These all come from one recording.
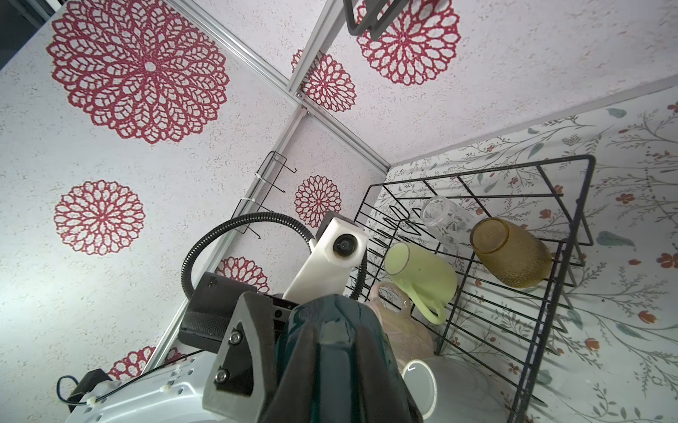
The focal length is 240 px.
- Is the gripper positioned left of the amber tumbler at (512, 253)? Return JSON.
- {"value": true}
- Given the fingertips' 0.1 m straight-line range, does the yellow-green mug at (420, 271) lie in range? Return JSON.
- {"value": false}
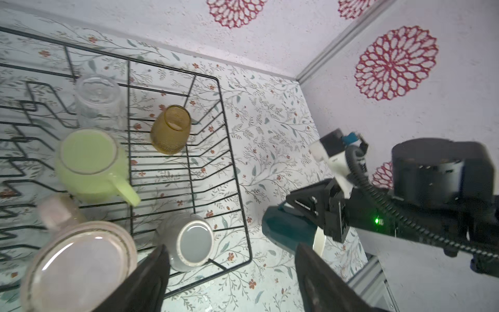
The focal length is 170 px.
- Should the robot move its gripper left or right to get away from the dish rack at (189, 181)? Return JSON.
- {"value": "right"}
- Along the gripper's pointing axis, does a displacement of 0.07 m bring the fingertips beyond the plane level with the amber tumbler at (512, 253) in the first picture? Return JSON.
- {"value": false}
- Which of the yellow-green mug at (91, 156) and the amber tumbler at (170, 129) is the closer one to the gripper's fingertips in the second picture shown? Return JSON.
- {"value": "yellow-green mug"}
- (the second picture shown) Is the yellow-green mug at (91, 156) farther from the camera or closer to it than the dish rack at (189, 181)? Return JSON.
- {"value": "closer"}
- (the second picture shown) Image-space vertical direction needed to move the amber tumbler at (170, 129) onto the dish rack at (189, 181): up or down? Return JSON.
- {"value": "down"}
